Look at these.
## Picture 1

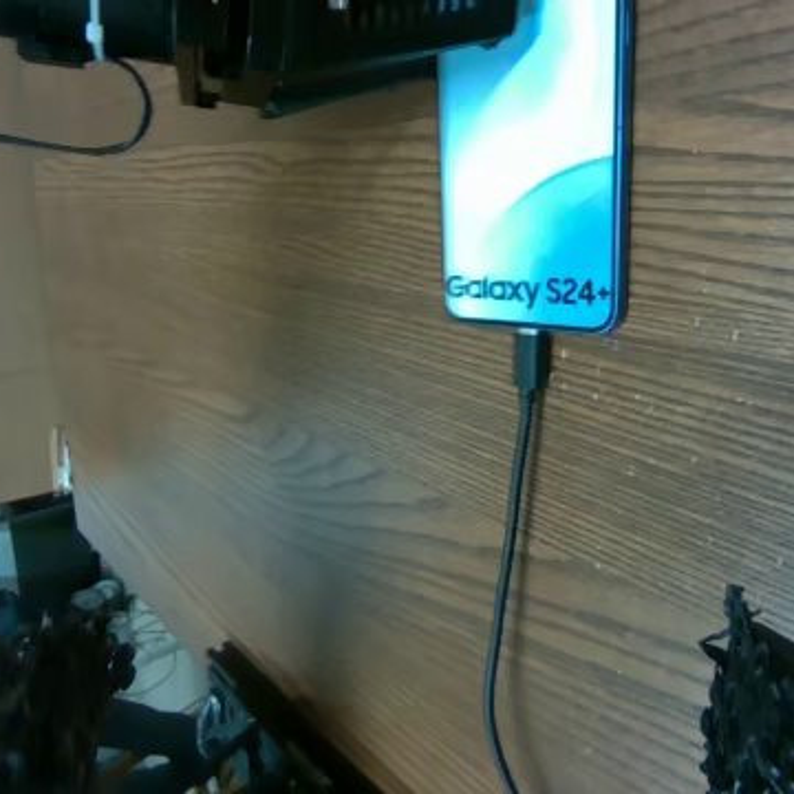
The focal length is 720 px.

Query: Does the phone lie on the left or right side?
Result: Right.
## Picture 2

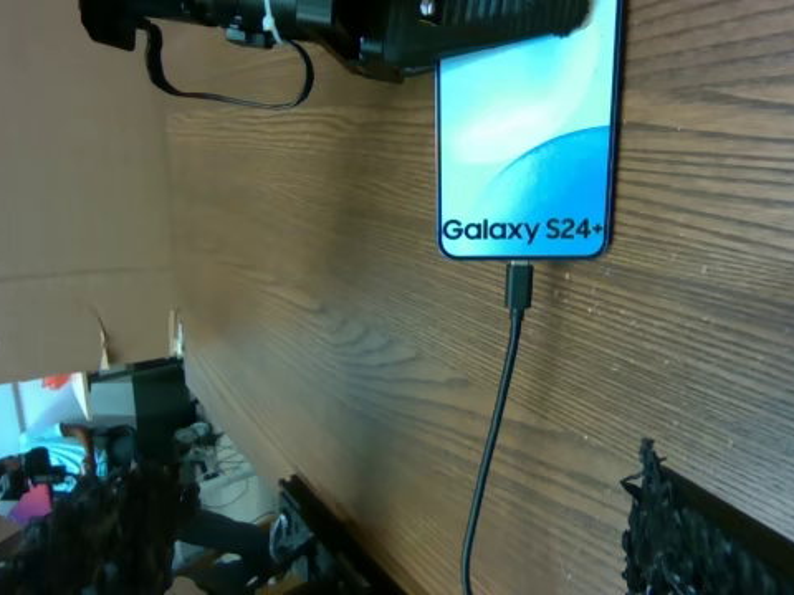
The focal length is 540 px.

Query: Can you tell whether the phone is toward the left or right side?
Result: Right.
